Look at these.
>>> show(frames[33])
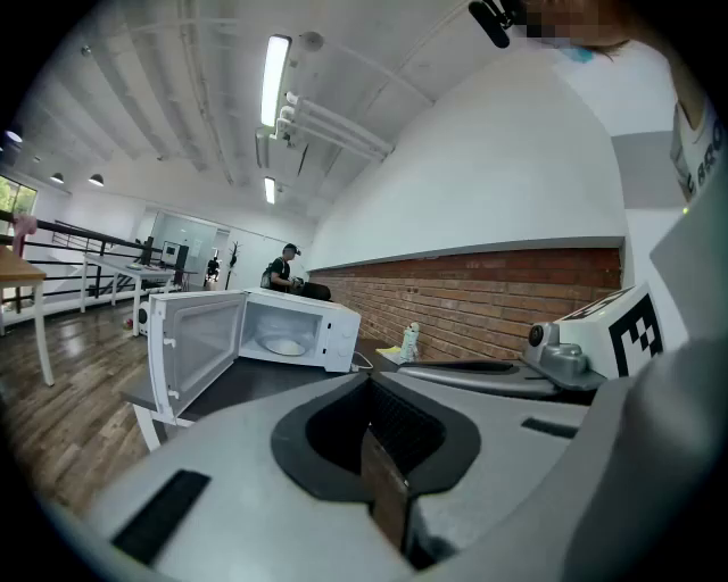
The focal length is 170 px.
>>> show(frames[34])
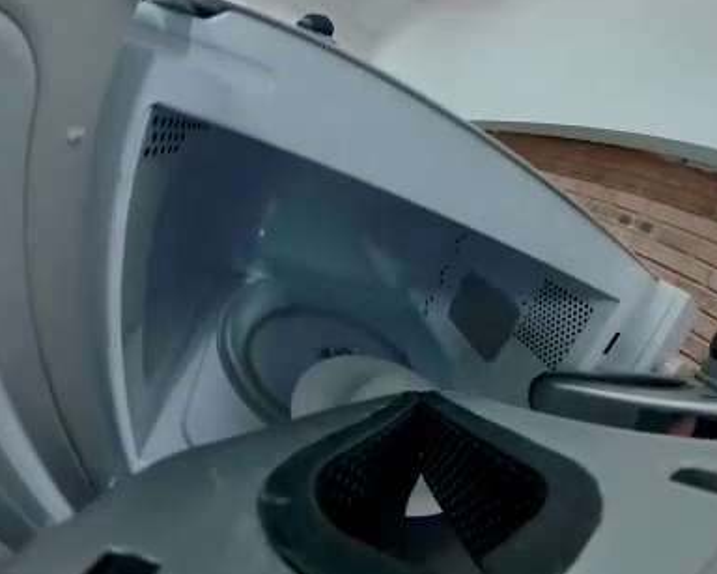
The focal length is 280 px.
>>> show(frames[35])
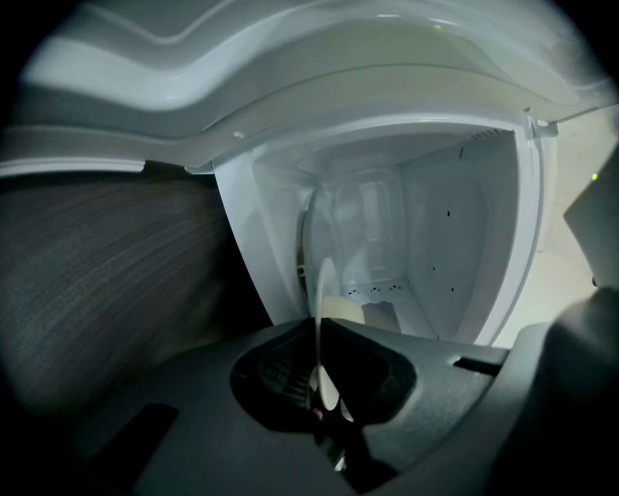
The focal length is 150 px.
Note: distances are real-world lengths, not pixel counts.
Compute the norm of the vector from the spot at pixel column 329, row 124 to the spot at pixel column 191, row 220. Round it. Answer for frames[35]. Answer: 0.1 m
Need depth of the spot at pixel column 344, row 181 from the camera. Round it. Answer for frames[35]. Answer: 0.3 m
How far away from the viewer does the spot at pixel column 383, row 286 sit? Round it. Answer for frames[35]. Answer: 0.4 m
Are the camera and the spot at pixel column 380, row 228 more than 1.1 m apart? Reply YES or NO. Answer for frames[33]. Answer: YES
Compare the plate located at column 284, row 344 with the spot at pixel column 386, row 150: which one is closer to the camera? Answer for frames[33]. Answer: The plate located at column 284, row 344
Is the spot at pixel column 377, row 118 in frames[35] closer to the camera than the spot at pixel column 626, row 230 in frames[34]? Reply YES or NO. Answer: YES
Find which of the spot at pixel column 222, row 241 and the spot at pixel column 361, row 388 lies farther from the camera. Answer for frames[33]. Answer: The spot at pixel column 222, row 241
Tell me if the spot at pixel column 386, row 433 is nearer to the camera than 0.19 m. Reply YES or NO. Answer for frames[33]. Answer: YES
